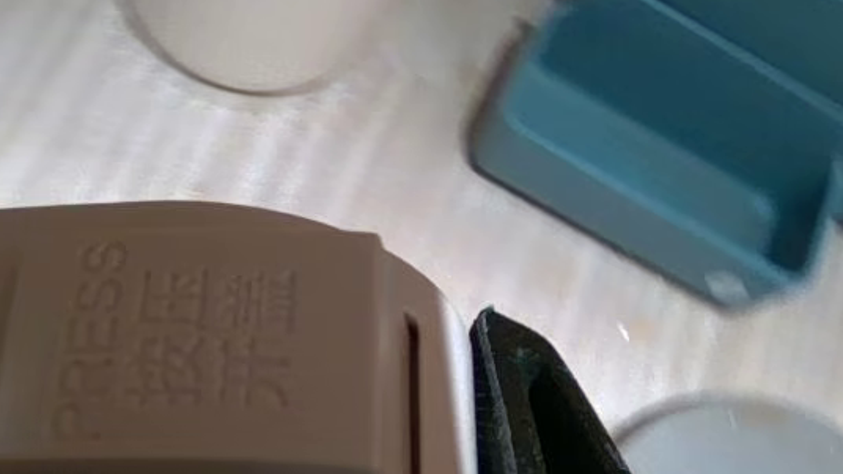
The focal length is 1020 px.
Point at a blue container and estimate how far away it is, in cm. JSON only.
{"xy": [648, 129], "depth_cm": 36.8}
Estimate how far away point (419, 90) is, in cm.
35.5
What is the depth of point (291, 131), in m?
0.340
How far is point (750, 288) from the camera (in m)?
0.347
